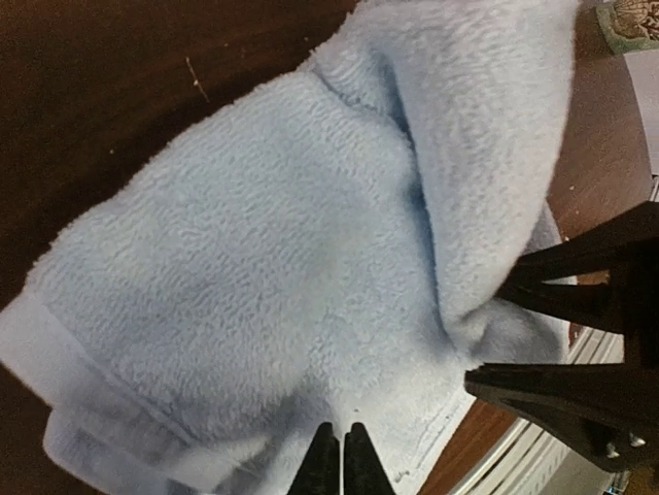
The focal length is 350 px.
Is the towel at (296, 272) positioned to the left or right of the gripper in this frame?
My answer: left.
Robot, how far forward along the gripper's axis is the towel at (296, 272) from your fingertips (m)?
0.02 meters forward.
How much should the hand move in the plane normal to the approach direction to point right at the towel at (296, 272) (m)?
The gripper should go 0.01 meters left and 0.04 meters up.
